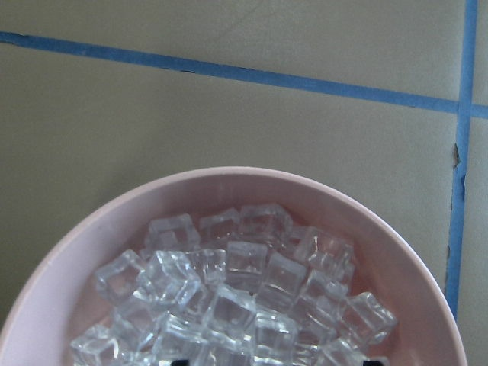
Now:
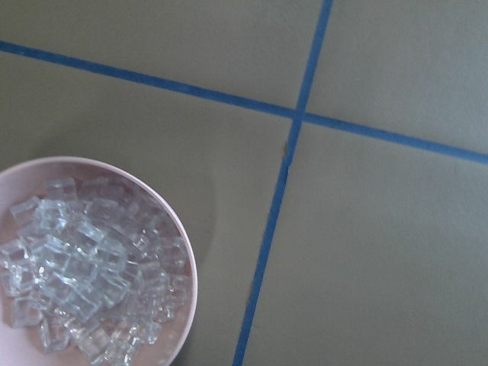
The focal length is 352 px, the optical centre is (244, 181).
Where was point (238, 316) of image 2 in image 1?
out of view
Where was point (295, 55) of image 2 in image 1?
[447, 34]
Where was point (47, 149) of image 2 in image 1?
[124, 182]
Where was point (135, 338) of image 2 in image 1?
out of view
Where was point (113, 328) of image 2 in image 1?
out of view
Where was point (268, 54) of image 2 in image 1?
[414, 35]
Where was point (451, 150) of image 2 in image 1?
out of view
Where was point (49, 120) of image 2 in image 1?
[124, 141]
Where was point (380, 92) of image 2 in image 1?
out of view
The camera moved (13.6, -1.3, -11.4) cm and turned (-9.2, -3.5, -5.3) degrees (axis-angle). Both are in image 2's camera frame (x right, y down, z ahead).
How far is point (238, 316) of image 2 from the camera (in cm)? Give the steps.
Same point in image 1: out of view, so can't triangulate
Depth by eye ~ 37.3 cm
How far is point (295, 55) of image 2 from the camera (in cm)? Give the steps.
Same point in image 1: (447, 34)
Lens distortion: small
With the camera's turn undone = (447, 34) rotated by (9.2, 3.5, 5.3) degrees = (513, -22)
Disparity in x = 513 - 295 = 218 px
Pixels from centre = 513 - 244 = 269 px
Depth = (focal length * move right - pixels from centre * move ahead) / disparity = (352 * 13.6 - 269 * (-11.4)) / 218 = (4787.2 - (-3066.6)) / 218 = 7853.8 / 218 = 36.0 cm
